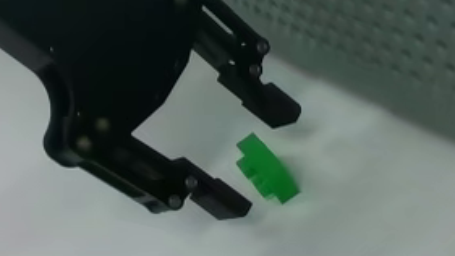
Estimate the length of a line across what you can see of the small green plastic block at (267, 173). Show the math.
True span ≈ 3.4 cm
Edges: (239, 140), (290, 200)
Apparent span = √((290 - 239)² + (200 - 140)²) = 79 px
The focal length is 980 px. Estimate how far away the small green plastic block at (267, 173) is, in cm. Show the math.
Depth = focal length × true span / apparent span = 980 × 3.4 / 79 = 42.2 cm
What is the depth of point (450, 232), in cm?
34.5
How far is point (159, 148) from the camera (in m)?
0.458
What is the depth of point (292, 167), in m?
0.407
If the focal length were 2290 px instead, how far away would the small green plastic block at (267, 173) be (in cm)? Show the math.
Depth = focal length × true span / apparent span = 2290 × 3.4 / 79 = 98.6 cm
